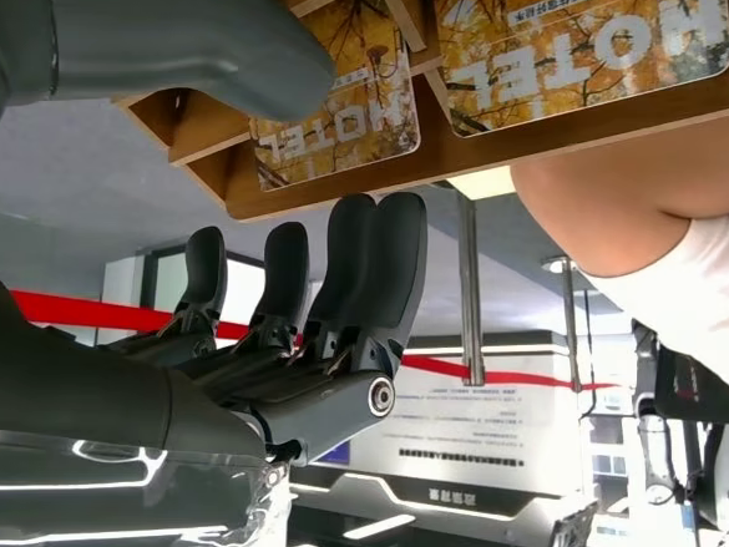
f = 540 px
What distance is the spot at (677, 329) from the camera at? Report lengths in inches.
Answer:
~14.8 inches
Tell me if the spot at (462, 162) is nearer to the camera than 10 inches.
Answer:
yes
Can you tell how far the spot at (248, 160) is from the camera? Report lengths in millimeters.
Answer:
~192 millimeters
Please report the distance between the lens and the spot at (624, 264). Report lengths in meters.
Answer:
~0.357 meters
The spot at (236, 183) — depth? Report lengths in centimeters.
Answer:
~19.3 centimeters
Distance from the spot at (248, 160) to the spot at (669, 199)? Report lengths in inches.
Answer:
~10.5 inches
